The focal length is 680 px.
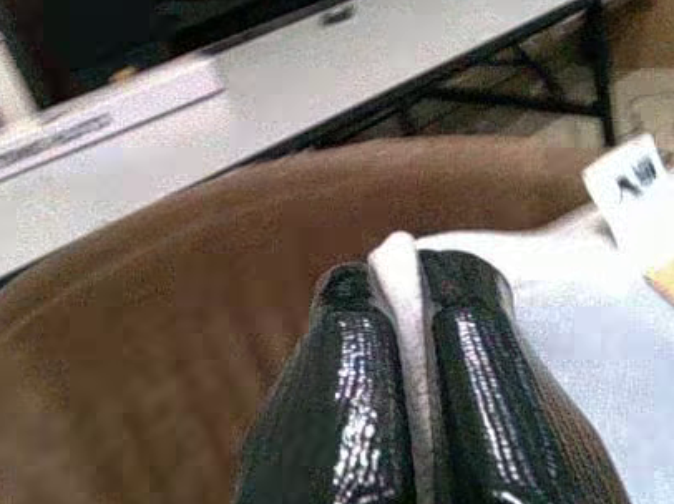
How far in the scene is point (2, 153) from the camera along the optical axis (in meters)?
0.972

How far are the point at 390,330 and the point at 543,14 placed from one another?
96.8 centimetres

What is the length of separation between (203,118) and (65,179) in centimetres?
20.2

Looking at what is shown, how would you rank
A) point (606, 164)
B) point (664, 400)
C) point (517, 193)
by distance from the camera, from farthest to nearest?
point (517, 193) → point (606, 164) → point (664, 400)

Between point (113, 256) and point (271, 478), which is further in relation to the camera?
point (113, 256)

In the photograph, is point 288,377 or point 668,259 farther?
point 668,259

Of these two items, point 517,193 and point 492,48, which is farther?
point 492,48

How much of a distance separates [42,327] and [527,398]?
0.587m

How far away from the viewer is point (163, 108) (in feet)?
3.405

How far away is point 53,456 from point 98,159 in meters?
0.479

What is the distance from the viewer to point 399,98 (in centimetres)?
83.9

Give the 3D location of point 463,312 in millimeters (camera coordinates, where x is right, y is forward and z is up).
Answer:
(14, 75, -7)

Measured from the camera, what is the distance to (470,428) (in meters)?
0.064

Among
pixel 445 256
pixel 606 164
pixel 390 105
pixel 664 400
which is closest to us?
pixel 445 256

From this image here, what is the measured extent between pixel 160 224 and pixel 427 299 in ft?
1.898

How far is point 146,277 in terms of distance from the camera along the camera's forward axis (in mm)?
600

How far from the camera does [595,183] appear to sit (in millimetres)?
160

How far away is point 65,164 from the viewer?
960mm

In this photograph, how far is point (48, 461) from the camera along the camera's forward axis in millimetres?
552

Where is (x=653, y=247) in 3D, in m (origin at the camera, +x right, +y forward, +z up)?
(0.067, 0.144, 0.001)

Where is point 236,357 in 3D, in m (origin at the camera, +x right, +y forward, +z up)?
(-0.086, 0.589, -0.090)

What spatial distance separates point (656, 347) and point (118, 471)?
527 mm

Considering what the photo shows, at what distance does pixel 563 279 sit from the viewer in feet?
0.436
